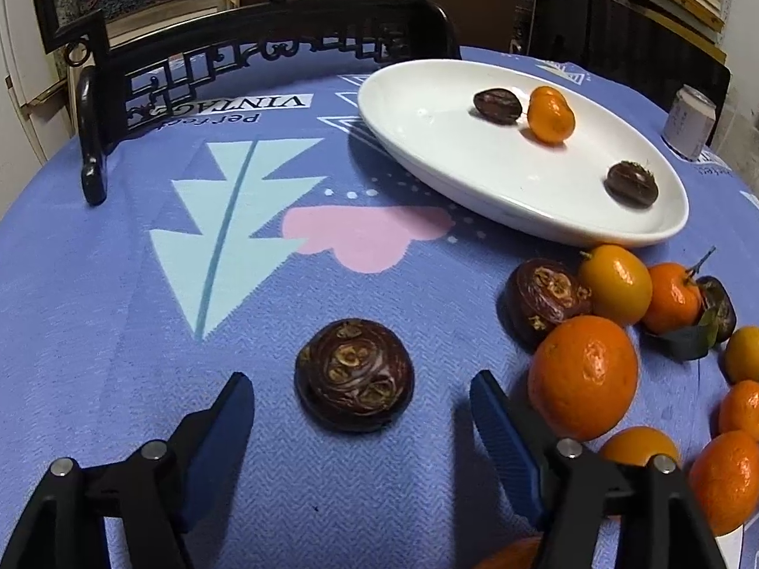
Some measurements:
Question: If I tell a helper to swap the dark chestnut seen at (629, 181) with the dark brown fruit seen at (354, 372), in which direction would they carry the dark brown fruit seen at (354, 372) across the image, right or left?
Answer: right

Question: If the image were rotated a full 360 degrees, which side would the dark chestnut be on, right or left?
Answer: right

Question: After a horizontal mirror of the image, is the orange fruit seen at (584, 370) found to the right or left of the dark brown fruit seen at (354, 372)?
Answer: left

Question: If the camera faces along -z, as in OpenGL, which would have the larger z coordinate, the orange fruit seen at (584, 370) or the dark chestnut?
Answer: the orange fruit

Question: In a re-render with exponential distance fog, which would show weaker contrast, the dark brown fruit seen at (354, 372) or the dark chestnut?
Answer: the dark chestnut

